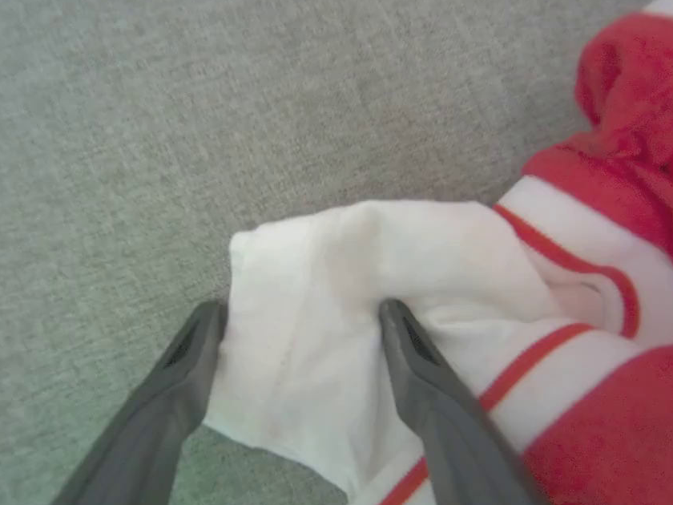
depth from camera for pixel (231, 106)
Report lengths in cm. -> Pixel (231, 106) sits about 10.1 cm away.
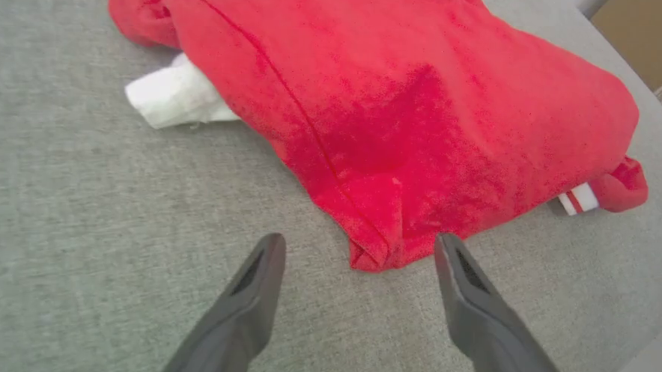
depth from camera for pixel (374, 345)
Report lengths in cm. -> Pixel (374, 345) sits about 13.8 cm away.
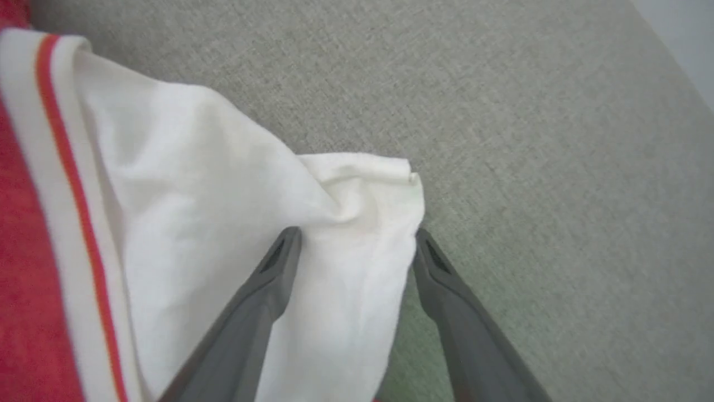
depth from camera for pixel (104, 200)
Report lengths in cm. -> Pixel (104, 200) sits about 7.7 cm away.
